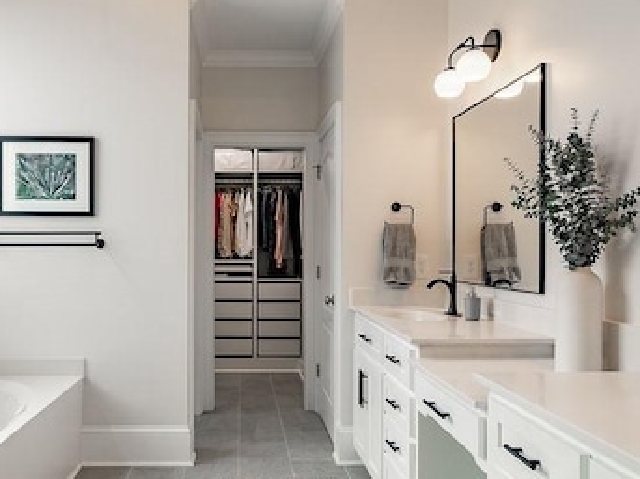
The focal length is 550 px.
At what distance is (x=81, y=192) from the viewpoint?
9.88 feet

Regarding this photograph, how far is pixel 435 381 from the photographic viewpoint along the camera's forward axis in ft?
6.27

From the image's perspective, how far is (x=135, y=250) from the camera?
10.1 ft

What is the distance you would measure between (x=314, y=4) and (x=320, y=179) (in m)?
1.19

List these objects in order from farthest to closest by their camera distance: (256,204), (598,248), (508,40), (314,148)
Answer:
(256,204) → (314,148) → (508,40) → (598,248)

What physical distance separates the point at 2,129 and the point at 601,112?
9.55ft

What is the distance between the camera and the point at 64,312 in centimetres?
303

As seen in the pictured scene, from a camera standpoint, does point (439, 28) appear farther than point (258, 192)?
No

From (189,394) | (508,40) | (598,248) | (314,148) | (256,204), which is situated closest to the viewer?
(598,248)

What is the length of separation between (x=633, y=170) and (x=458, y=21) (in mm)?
1713

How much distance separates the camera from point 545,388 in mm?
1399

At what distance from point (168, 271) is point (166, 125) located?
2.78 feet

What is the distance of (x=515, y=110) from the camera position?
8.39ft

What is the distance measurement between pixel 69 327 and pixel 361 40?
7.78 feet

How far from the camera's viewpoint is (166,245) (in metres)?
3.12

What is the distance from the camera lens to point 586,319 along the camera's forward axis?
1817 mm

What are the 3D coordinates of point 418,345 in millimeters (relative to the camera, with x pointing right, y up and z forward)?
(350, -398, 2152)

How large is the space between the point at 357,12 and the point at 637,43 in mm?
1763

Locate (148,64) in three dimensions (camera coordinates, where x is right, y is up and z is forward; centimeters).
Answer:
(-101, 102, 309)

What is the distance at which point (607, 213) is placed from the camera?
1835mm

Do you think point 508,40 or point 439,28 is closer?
point 508,40

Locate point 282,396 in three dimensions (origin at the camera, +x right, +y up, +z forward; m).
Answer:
(-0.34, -1.32, 4.65)

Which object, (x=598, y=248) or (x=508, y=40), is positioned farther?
(x=508, y=40)
